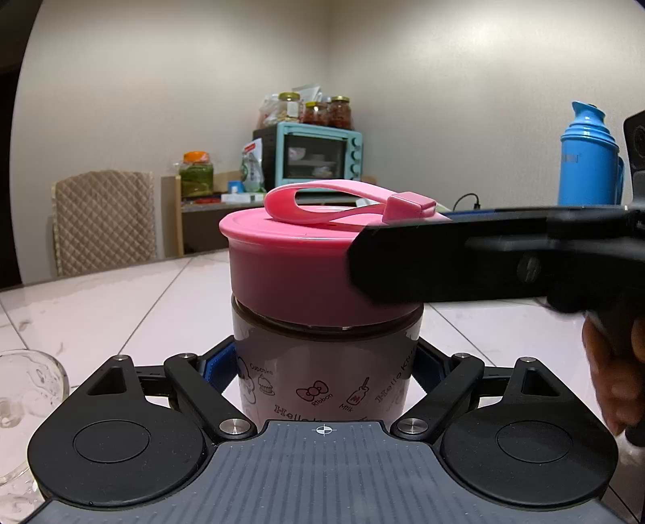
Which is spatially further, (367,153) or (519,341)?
(367,153)

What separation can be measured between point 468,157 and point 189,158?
1.048 m

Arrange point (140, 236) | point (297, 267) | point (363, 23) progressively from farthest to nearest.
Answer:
1. point (363, 23)
2. point (140, 236)
3. point (297, 267)

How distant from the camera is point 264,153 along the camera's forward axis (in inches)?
46.48

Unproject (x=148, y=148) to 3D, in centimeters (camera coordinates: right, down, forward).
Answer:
(-70.9, -47.5, 101.1)

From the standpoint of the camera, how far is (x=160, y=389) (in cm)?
8.4

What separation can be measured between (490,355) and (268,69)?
58.18 inches

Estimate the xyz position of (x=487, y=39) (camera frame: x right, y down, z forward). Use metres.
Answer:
(0.604, -0.834, 0.748)

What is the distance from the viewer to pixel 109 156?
91.9cm

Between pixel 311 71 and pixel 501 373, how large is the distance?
5.439 ft

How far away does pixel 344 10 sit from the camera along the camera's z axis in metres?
1.220

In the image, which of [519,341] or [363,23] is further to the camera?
[363,23]

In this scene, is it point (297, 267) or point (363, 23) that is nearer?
point (297, 267)

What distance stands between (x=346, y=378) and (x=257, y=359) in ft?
0.098

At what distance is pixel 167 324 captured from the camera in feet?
0.965

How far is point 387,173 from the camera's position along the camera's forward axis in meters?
1.252

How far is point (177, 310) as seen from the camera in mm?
328

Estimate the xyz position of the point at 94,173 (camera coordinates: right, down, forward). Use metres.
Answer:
(-0.823, -0.336, 0.823)

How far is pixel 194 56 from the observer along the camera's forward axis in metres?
0.995

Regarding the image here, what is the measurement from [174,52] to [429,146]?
115.2cm

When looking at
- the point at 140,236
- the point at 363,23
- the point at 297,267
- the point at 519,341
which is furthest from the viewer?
the point at 363,23

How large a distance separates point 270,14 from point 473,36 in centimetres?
98.6

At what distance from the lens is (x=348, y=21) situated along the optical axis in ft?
4.025
